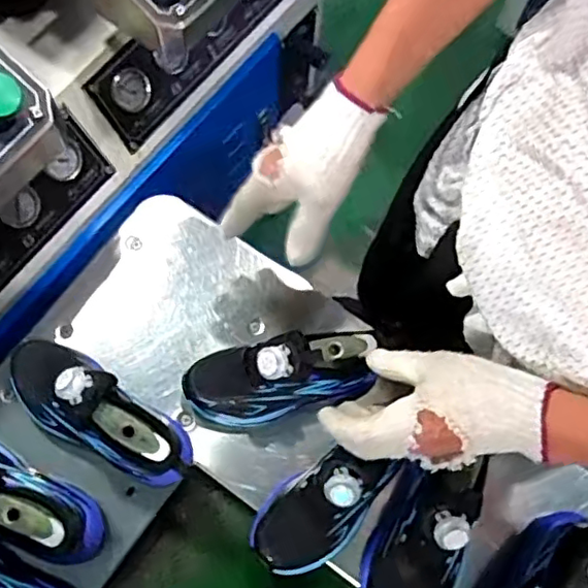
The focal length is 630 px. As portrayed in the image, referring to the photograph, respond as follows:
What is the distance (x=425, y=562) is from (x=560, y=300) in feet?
0.896

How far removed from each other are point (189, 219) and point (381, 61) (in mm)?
332

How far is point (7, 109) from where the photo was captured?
561 millimetres

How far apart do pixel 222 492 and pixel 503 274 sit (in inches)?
14.55

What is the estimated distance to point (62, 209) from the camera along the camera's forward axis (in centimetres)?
80.4

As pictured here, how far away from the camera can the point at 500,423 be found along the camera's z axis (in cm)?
44.8

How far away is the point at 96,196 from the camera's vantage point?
2.737ft

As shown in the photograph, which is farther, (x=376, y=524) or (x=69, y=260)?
(x=69, y=260)

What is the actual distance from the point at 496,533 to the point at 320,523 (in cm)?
19.7

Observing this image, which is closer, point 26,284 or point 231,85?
point 26,284

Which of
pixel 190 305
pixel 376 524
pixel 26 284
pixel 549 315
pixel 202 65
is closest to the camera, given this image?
pixel 549 315

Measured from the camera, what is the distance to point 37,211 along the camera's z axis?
78.2 centimetres

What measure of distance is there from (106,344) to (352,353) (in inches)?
10.81

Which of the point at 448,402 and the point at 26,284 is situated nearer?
the point at 448,402

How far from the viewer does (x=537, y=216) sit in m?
0.434

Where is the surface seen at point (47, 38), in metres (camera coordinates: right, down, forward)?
(-0.312, -0.320, 0.803)

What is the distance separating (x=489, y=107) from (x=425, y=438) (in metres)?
0.240

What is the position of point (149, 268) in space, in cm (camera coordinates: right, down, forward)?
(-17.0, -2.8, 72.8)

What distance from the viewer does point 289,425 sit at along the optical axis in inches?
26.33

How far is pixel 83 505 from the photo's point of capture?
0.592 metres

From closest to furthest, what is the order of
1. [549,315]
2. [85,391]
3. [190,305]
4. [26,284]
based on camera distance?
[549,315], [85,391], [190,305], [26,284]

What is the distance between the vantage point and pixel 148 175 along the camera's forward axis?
883 mm

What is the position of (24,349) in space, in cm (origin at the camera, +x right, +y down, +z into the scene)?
(-28.4, 5.8, 63.9)
